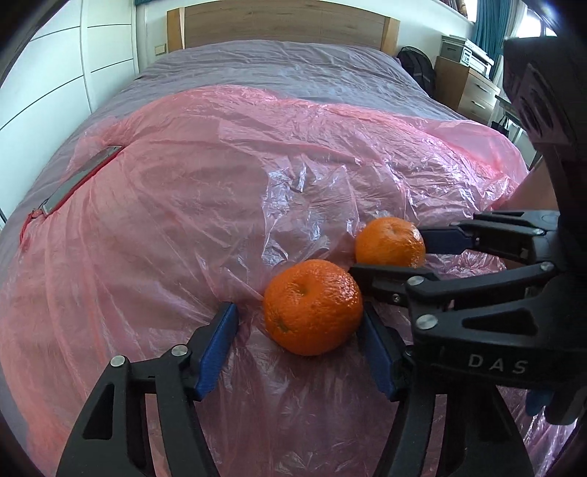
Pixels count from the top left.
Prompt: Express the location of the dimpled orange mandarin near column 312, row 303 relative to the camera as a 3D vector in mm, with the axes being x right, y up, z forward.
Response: [8, -23, 90]

